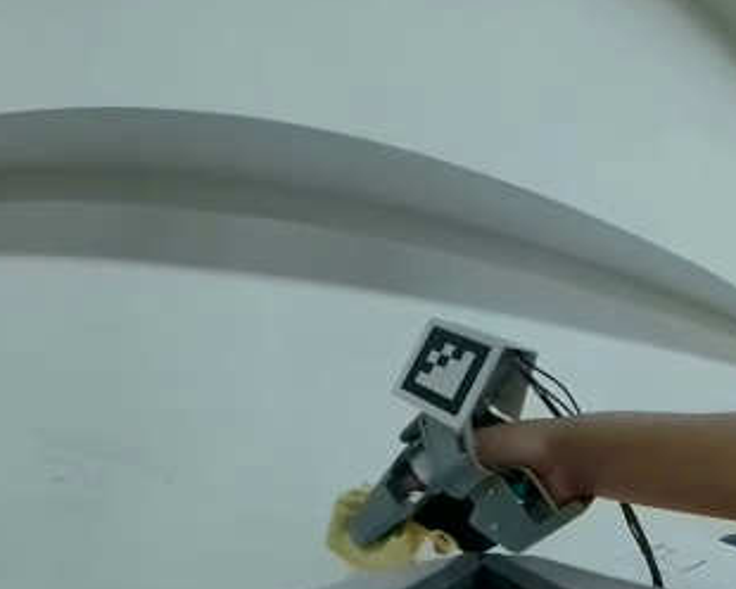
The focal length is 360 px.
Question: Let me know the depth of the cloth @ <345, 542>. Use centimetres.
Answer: Close to 24.2cm.

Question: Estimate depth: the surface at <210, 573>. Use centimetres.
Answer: Its depth is about 42.1cm.

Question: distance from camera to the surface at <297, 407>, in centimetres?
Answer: Its depth is about 52.3cm.

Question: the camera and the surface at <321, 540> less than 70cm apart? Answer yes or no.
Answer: yes

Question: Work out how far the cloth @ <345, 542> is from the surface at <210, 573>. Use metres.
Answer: About 0.345m, straight-line.

